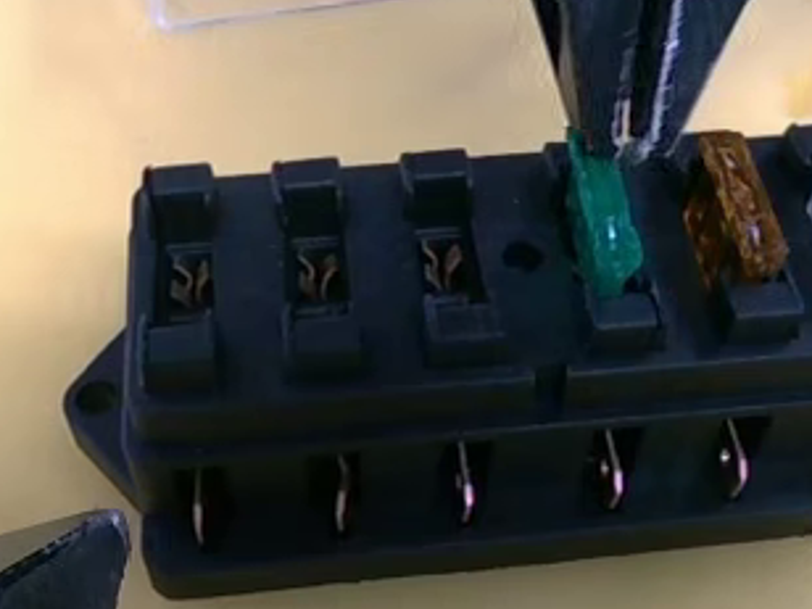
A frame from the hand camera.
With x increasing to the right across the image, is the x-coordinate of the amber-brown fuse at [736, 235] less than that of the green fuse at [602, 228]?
no
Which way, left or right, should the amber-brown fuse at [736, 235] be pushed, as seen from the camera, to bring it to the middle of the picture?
left
